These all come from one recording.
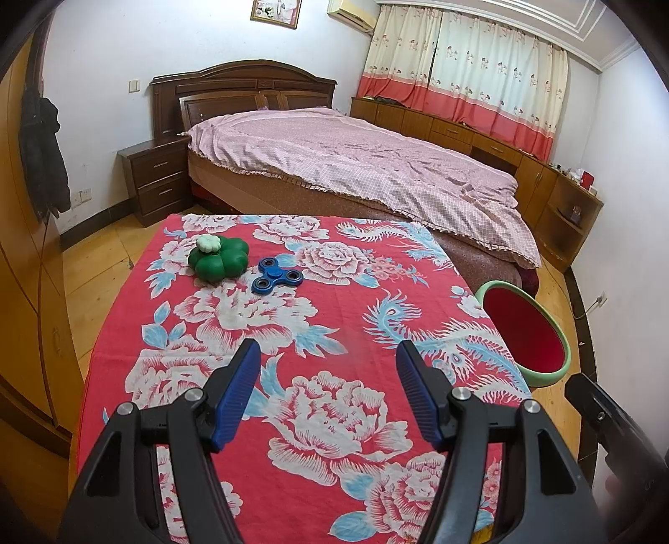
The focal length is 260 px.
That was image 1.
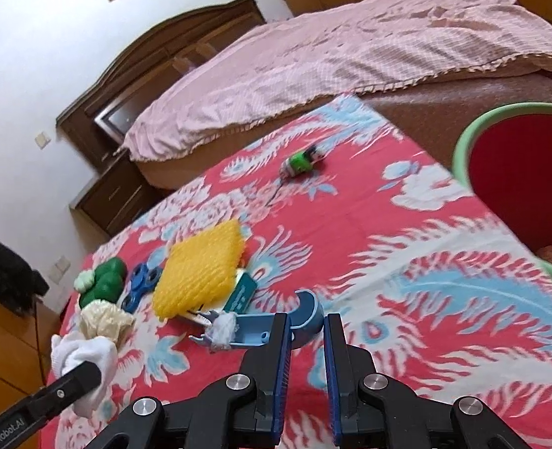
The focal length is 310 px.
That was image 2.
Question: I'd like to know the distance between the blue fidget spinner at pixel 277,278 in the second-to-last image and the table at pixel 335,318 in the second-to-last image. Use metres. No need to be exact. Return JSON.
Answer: {"value_m": 0.10}

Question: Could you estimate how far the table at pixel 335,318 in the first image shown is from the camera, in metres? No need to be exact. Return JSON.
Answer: {"value_m": 0.32}

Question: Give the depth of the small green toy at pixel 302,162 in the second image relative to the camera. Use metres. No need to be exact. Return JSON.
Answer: {"value_m": 0.30}

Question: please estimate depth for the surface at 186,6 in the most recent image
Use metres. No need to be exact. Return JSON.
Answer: {"value_m": 2.00}

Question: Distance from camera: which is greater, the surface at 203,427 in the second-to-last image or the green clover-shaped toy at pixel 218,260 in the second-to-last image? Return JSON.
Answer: {"value": "green clover-shaped toy at pixel 218,260 in the second-to-last image"}

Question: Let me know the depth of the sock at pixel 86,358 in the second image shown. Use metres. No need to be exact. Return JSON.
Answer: {"value_m": 0.17}

